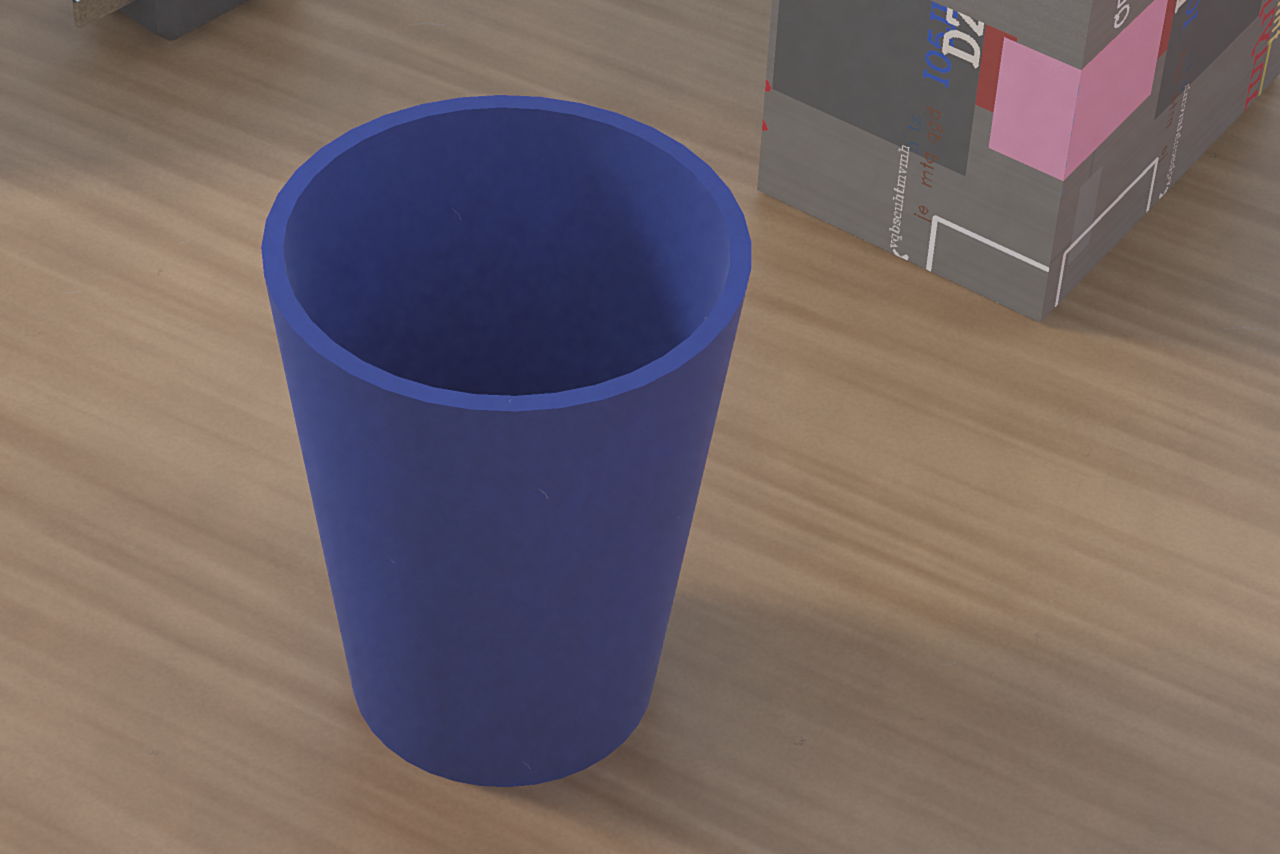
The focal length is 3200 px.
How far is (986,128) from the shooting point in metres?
0.55

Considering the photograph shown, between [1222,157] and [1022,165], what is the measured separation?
0.237 feet

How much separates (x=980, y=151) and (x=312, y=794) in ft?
0.54

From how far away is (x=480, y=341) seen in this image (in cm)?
49.1

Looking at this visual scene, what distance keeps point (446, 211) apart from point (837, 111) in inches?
4.59

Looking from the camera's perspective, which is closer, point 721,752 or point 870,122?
point 721,752

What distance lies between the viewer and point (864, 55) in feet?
1.83

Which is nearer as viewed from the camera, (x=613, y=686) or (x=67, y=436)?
(x=613, y=686)

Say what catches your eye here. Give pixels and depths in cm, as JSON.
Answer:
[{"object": "cup", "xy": [503, 501], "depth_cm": 43.4}]

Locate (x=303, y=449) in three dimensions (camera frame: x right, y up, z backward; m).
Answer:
(-0.048, -0.003, -0.458)

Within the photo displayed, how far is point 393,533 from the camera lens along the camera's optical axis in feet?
1.46

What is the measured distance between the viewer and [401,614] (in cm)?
46.0

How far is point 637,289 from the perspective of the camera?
477mm

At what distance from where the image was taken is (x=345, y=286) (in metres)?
0.47

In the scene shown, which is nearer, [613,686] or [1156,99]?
[613,686]

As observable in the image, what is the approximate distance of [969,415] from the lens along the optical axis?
552 millimetres

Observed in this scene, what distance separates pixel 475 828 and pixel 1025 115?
15.8 cm

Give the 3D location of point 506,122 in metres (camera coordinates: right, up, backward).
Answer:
(-0.020, 0.045, -0.469)
